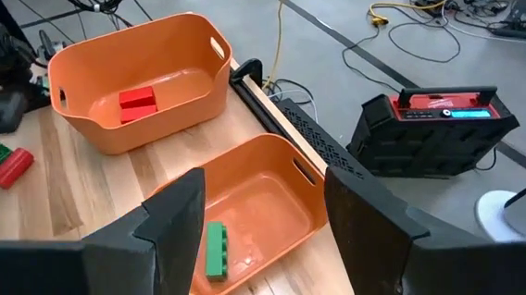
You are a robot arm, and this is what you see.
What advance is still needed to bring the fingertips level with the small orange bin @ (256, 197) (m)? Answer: 0.281 m
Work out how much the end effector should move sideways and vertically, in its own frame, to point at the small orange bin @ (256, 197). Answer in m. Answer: right: 0.025 m and down: 0.191 m
